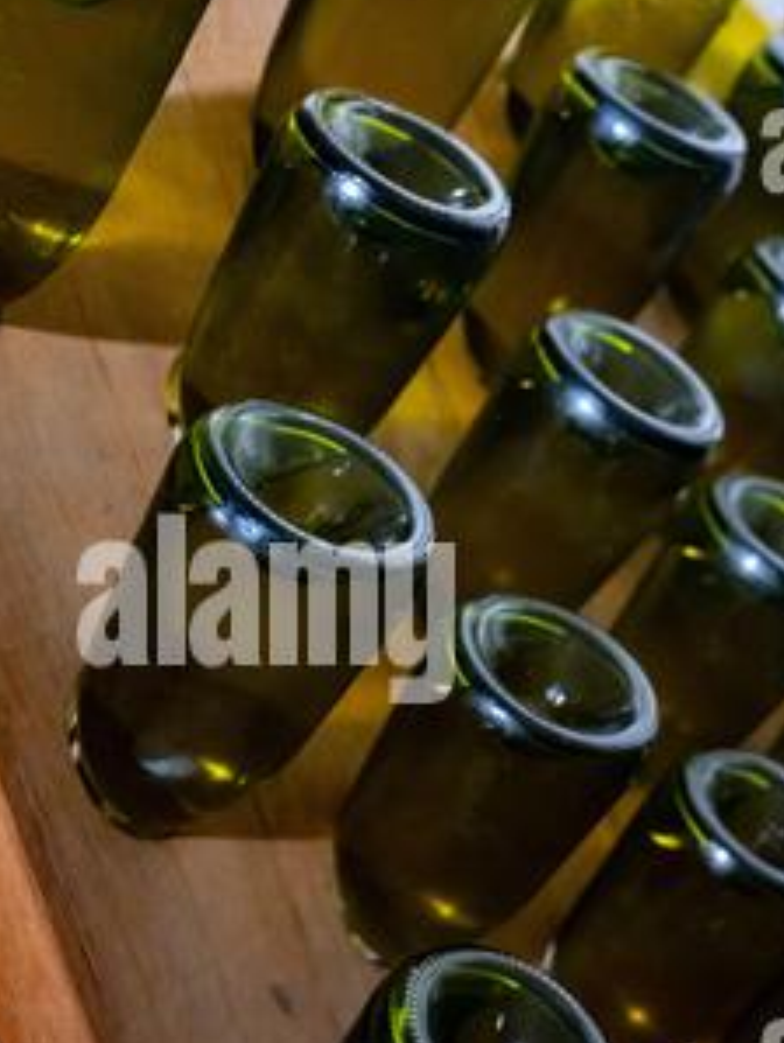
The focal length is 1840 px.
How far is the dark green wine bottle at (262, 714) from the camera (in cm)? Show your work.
Opposite edges: (325, 417), (144, 838)
Physical span: about 15.1 cm
Span in the image = sqrt((325 - 144)^2 + (838 - 417)^2) = 458 px
Depth = focal length * physical span / span in the image = 1840 * 15.1 / 458 = 60.7 cm
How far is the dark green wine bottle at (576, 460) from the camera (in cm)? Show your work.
Opposite edges: (646, 333), (461, 599)
Physical span: about 13.0 cm
Span in the image = sqrt((646 - 461)^2 + (599 - 333)^2) = 324 px
Depth = focal length * physical span / span in the image = 1840 * 13.0 / 324 = 73.8 cm
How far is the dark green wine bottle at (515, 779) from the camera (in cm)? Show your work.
Opposite edges: (596, 626), (375, 954)
Physical span: about 14.3 cm
Span in the image = sqrt((596 - 375)^2 + (954 - 626)^2) = 396 px
Depth = focal length * physical span / span in the image = 1840 * 14.3 / 396 = 66.4 cm
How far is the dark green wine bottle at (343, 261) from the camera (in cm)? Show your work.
Opposite edges: (350, 92), (183, 425)
Physical span: about 13.4 cm
Span in the image = sqrt((350 - 183)^2 + (425 - 92)^2) = 373 px
Depth = focal length * physical span / span in the image = 1840 * 13.4 / 373 = 66.1 cm
